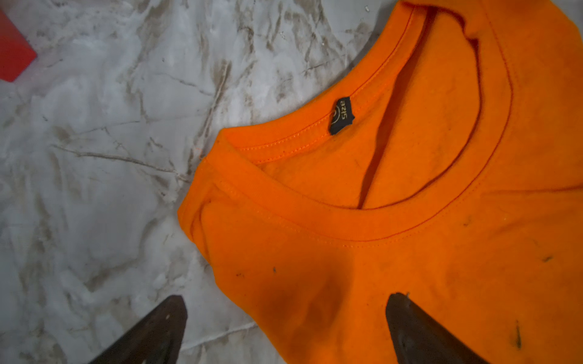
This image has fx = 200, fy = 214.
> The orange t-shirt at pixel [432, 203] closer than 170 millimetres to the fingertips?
yes
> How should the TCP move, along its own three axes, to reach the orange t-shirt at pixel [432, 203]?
right by 86 millimetres, up by 25 millimetres, forward by 43 millimetres
